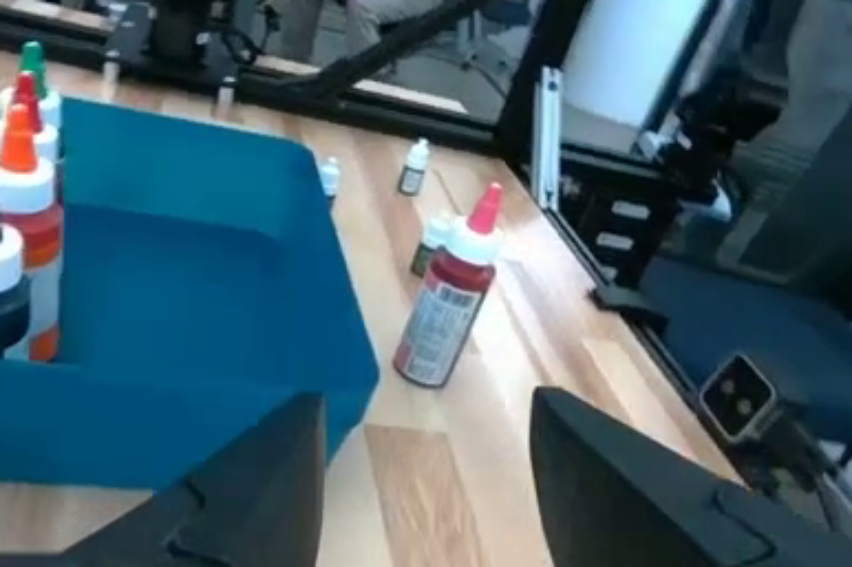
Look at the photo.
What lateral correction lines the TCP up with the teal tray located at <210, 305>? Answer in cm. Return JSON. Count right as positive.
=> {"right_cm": -10.4}
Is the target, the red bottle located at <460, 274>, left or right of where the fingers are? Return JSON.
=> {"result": "right"}
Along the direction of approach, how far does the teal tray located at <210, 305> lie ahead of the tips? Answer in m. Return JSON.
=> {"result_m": 0.298}
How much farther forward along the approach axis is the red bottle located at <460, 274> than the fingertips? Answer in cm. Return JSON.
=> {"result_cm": 25.9}
